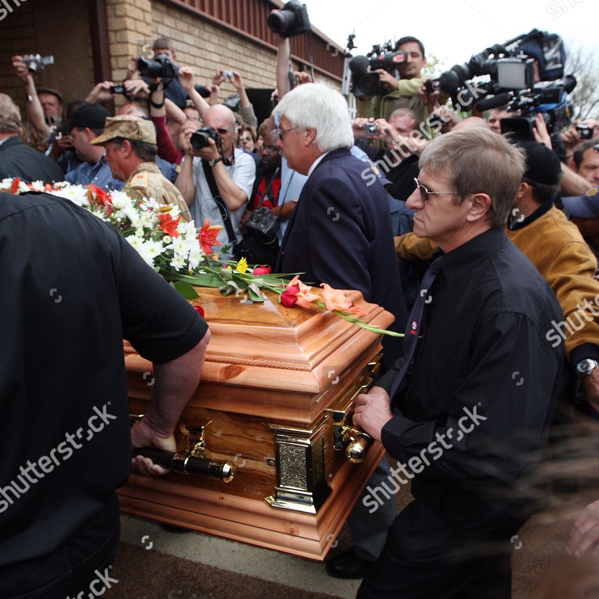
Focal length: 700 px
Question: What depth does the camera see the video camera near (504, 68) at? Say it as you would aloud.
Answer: Two hundred forty-six centimetres.

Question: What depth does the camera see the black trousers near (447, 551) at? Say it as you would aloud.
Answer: One hundred forty-one centimetres.

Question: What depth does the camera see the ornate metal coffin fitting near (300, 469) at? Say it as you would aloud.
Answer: One hundred thirty-eight centimetres.

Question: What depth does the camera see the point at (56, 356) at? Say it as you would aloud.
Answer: One hundred twelve centimetres.

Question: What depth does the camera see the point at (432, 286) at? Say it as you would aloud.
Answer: One hundred fifty-six centimetres.

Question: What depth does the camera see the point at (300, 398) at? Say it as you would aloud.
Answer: One hundred thirty-four centimetres.

